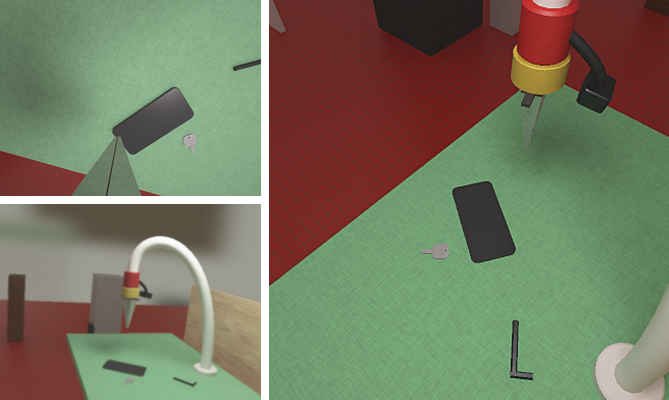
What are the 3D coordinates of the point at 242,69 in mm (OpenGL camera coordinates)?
(217, 56, -263)

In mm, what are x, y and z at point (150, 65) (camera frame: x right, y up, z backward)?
(37, 60, -253)

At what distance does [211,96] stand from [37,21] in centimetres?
34.5

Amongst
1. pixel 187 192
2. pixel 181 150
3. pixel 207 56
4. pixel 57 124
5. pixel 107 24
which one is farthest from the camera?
pixel 187 192

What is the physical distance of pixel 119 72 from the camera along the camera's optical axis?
9.99 inches

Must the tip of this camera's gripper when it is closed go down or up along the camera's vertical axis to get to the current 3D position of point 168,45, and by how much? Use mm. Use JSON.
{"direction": "up", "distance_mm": 135}

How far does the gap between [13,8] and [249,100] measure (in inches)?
18.32

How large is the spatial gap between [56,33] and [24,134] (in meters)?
0.21

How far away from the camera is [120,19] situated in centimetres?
23.2

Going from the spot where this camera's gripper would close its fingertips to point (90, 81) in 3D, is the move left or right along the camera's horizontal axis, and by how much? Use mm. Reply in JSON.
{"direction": "left", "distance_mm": 63}

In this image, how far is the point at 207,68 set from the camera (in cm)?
26.0

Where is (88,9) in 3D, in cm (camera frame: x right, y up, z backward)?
(-6.9, 14.7, -22.6)

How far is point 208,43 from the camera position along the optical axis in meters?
0.25

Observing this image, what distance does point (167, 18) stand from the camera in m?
0.23

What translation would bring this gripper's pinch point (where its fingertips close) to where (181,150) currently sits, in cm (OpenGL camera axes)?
(12.6, -7.6, -17.0)

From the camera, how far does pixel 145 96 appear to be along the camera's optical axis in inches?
10.55

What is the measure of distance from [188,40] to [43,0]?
9.97 inches

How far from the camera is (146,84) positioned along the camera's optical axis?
26.2 centimetres

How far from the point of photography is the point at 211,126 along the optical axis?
29.2 centimetres

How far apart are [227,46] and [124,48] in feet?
0.63

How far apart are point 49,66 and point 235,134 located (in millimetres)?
407

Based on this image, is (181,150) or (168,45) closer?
(168,45)

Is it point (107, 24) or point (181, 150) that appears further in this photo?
point (181, 150)

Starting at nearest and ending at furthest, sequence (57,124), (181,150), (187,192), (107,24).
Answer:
(107,24) → (57,124) → (181,150) → (187,192)

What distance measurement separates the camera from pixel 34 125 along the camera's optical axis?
0.27m

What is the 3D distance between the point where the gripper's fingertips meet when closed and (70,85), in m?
0.17
